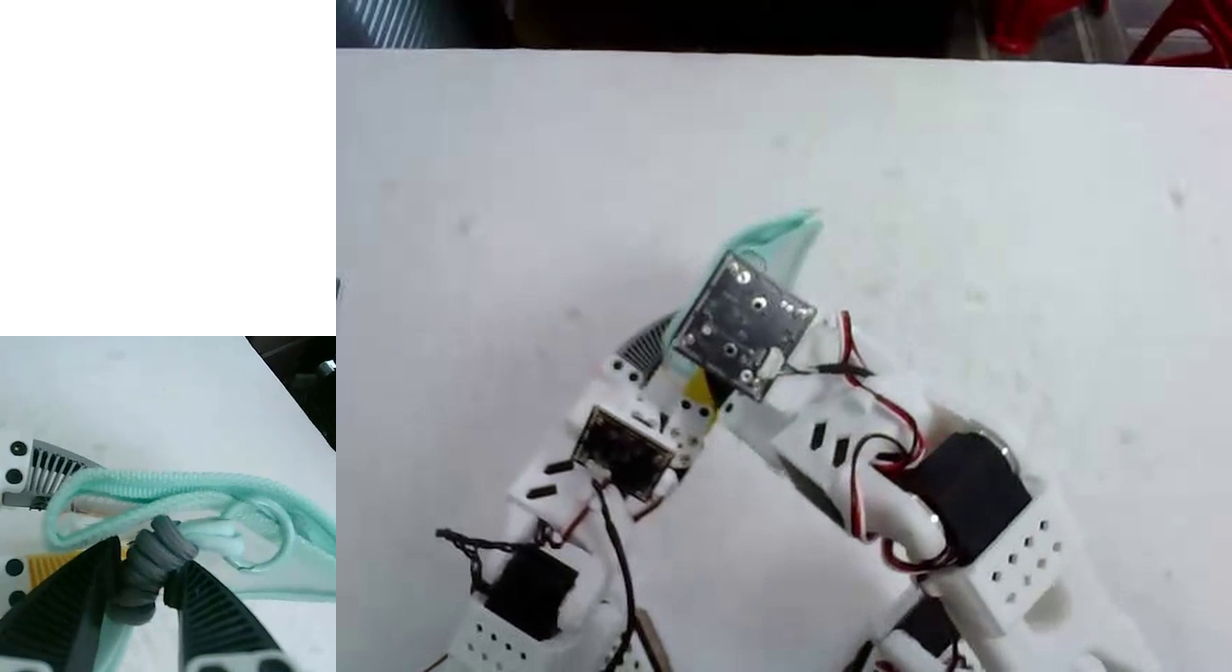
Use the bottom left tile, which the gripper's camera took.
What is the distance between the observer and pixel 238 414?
46.6cm

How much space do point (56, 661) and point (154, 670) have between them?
0.25m

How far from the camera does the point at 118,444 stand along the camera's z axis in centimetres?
38.3

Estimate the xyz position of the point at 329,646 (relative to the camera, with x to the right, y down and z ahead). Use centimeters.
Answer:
(15.9, 14.1, 38.4)

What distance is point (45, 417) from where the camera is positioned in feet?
1.19

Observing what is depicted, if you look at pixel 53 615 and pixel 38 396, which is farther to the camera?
pixel 38 396

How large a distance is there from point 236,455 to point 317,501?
111 mm

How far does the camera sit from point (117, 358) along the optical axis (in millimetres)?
426

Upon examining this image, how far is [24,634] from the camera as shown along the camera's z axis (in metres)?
0.09

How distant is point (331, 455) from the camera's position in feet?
1.62

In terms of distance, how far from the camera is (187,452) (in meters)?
0.41

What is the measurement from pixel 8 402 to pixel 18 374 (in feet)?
0.12

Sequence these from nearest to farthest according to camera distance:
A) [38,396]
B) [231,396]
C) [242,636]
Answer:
[242,636], [38,396], [231,396]

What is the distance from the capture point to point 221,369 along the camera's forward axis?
1.586ft

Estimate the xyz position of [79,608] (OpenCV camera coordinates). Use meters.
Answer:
(-0.024, 0.028, 0.100)

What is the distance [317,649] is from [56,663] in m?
0.36

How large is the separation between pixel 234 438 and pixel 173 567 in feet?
1.13

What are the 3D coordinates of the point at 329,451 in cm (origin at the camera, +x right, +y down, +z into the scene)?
(20.9, -6.8, 49.7)

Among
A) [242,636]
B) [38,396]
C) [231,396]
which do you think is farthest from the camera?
[231,396]

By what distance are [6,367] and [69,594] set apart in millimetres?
335

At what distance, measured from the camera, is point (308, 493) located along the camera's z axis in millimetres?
455

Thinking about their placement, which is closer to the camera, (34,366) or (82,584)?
(82,584)

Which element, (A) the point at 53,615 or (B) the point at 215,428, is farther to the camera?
(B) the point at 215,428
